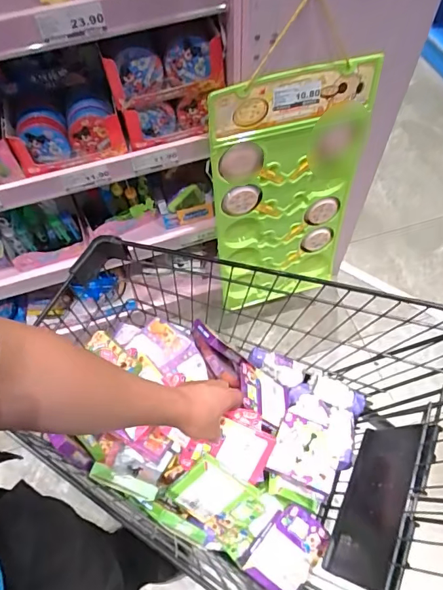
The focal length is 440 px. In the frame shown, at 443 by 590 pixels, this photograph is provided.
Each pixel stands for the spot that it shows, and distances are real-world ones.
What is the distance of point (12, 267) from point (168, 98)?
0.55 metres

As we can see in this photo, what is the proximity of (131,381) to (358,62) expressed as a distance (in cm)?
64.2

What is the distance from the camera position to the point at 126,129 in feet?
2.64

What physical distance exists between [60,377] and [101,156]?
553mm

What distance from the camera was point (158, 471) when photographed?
69.9cm

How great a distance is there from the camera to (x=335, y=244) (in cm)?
114.7

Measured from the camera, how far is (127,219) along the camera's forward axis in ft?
3.44

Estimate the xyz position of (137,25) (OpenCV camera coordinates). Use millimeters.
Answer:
(-120, -386, 624)

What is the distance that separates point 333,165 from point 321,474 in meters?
0.61

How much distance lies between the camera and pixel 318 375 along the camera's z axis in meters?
0.81

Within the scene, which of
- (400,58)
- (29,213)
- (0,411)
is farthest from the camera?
(29,213)

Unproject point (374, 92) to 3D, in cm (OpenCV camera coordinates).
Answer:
(27.6, -36.6, 78.7)

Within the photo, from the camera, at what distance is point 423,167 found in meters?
1.54

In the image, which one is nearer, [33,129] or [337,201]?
[33,129]

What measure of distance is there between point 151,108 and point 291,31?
269mm

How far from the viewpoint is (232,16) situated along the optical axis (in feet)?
2.12

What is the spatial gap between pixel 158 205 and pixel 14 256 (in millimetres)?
353

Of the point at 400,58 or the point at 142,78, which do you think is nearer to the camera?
the point at 142,78

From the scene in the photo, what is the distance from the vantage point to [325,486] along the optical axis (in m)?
0.64

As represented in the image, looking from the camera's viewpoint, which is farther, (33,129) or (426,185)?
(426,185)

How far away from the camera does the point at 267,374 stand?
78.7 cm

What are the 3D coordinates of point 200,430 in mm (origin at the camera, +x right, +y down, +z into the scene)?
(-25, 165, 530)

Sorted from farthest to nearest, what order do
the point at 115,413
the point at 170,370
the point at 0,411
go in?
the point at 170,370 > the point at 115,413 > the point at 0,411
